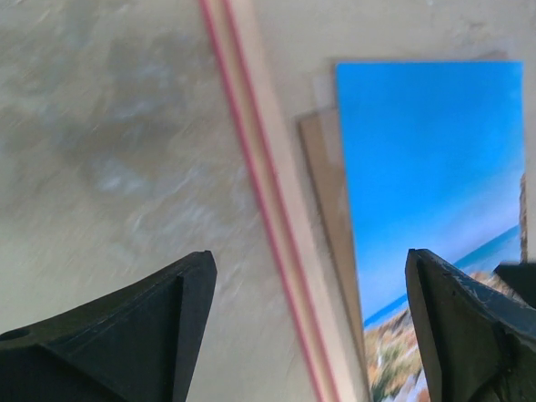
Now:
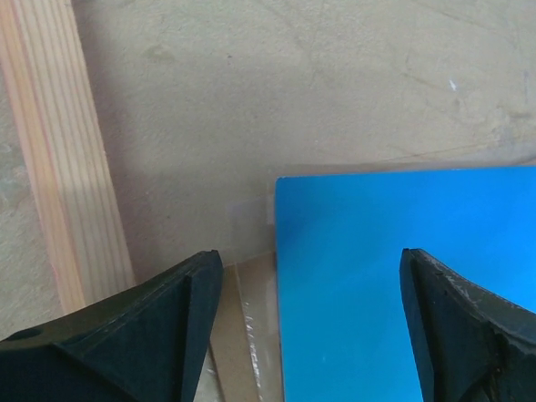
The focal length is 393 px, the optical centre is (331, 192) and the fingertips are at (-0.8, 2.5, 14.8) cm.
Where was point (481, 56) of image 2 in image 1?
out of view
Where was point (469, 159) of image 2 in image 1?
[442, 57]
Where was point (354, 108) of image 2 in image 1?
[371, 20]
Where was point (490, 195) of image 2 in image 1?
[457, 82]
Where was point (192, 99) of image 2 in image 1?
[285, 13]
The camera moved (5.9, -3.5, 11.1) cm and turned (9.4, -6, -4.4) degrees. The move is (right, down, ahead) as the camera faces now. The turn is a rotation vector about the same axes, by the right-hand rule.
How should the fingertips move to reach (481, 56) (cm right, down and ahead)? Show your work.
Match in image 1: out of view, so can't triangulate
Estimated depth ≈ 26.4 cm
Right of the camera = (x - centre x) × depth / focal length = (481 - 331) × 26.4 / 393 = 10.1 cm
Down from the camera = (y - centre y) × depth / focal length = (56 - 192) × 26.4 / 393 = -9.1 cm
From the fingertips = (right, down, depth) - fingertips = (10.1, -9.1, 26.4) - (-0.8, 2.5, 14.8) = (10.9, -11.6, 11.6) cm
Between the fingers? no
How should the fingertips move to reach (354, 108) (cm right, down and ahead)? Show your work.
Match in image 1: (371, 20)
Lens distortion: small
With the camera's turn undone = (371, 20) rotated by (-9.4, 6, 4.4) degrees = (420, 95)
Disparity in x = 420 - 354 = 66 px
Pixels from centre = 420 - 331 = 89 px
Depth = (focal length × move right - pixels from centre × move ahead) / disparity = (393 × 5.9 - 89 × 11.1) / 66 = (2318.7 - 987.9) / 66 = 1330.8 / 66 = 20.2 cm
Right of the camera = (x - centre x) × depth / focal length = (354 - 331) × 20.2 / 393 = 1.2 cm
Down from the camera = (y - centre y) × depth / focal length = (108 - 192) × 20.2 / 393 = -4.3 cm
From the fingertips = (right, down, depth) - fingertips = (1.2, -4.3, 20.2) - (-0.8, 2.5, 14.8) = (2.0, -6.8, 5.4) cm
Between the fingers? no
